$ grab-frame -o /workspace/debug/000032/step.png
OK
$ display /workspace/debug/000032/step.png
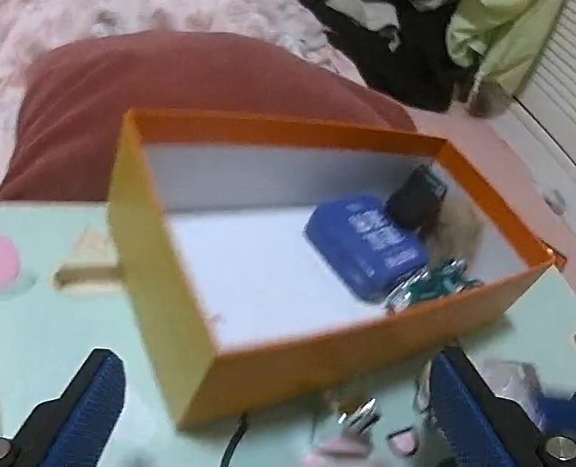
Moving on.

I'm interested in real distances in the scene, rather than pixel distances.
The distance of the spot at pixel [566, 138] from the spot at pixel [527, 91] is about 17.1 centimetres.
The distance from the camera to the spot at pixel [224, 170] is 25.0 centimetres.
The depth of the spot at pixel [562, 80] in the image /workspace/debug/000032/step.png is 92.9 centimetres.
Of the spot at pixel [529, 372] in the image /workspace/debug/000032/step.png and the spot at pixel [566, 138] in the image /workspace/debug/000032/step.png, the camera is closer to the spot at pixel [529, 372] in the image /workspace/debug/000032/step.png.
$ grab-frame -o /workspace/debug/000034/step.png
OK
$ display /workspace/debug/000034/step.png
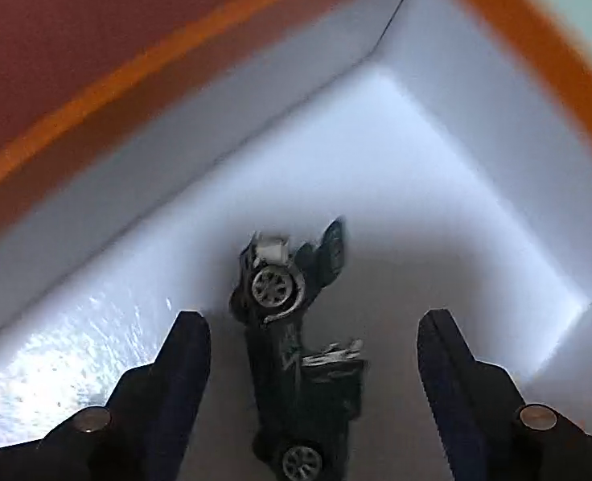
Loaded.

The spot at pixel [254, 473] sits 12.1 centimetres from the camera.
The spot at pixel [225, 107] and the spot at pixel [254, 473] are 9.3 centimetres apart.
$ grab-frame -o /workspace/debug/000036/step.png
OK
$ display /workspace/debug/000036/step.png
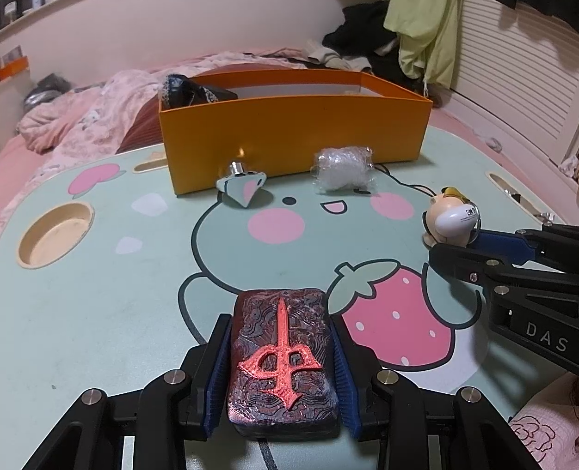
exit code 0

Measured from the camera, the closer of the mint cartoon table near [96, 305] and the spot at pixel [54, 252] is the mint cartoon table near [96, 305].
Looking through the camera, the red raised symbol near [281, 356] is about 9.0 centimetres away.
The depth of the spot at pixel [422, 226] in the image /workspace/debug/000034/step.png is 14.6 centimetres.
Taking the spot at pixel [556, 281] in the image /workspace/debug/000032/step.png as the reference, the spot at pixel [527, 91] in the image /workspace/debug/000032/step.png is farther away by 63.5 centimetres.
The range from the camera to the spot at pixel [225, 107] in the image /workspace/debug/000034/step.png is 11.1 centimetres.
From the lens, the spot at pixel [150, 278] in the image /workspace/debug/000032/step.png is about 17.6 centimetres away.
